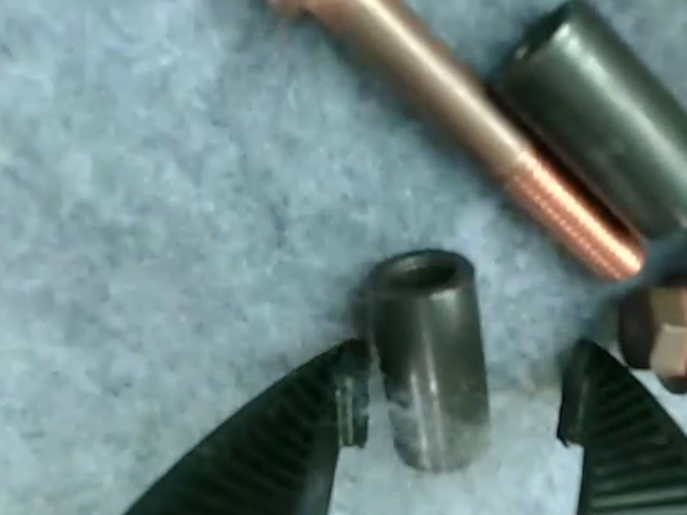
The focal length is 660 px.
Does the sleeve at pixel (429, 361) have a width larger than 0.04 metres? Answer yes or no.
No.

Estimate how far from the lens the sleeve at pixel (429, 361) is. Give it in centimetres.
10.7 centimetres.

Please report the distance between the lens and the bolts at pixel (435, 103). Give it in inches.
3.8 inches.

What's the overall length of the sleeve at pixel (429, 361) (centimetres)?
3.8 centimetres.

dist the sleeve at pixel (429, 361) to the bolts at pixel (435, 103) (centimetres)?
4.1 centimetres.

